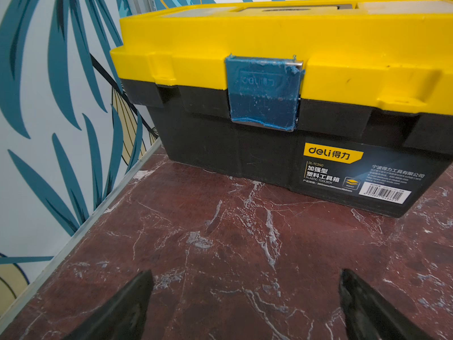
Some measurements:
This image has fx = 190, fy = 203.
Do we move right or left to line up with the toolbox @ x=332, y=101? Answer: Looks like right.
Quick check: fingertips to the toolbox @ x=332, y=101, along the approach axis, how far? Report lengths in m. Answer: Approx. 0.093 meters.
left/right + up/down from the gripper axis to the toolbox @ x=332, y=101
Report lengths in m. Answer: You'd move 0.069 meters to the right and 0.066 meters up.
